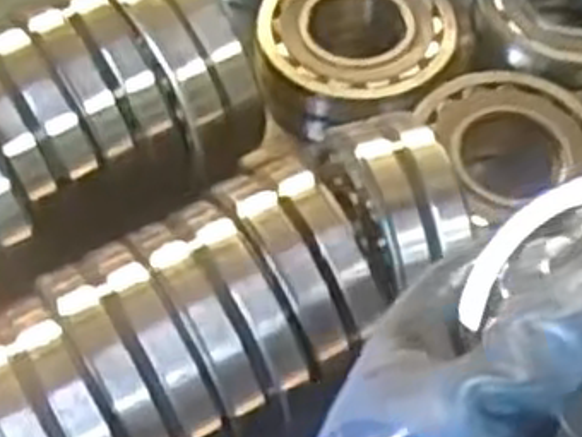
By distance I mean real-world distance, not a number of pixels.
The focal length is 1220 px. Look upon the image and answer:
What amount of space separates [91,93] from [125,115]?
0.020 metres

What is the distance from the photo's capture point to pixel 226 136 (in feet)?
2.129

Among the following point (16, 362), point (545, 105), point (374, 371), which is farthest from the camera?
point (545, 105)

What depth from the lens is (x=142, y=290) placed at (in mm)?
531

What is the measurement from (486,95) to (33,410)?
32.2 cm

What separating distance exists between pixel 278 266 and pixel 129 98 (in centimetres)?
13.3

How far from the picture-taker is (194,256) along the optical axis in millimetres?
538

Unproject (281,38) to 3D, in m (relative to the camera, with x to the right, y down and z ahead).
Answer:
(-0.005, -0.106, 0.715)

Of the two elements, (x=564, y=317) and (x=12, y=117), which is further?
(x=12, y=117)

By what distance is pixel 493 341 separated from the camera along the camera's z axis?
360 millimetres

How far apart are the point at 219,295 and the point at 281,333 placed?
0.031m

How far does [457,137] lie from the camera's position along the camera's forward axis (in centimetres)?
68.2

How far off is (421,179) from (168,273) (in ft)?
0.410

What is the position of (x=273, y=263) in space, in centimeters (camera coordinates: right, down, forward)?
(-0.8, 2.0, 54.1)

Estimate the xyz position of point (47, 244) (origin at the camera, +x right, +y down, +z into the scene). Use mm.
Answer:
(-119, 12, 611)

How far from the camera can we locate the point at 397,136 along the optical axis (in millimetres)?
581

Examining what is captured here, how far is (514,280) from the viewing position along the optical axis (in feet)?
1.302

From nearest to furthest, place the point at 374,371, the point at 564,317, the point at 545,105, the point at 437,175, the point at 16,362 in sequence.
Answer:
the point at 564,317 → the point at 374,371 → the point at 16,362 → the point at 437,175 → the point at 545,105

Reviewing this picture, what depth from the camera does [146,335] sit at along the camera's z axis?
0.521 meters

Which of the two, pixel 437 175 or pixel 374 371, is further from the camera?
pixel 437 175

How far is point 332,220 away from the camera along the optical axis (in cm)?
55.4

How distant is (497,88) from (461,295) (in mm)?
306

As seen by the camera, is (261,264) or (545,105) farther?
(545,105)
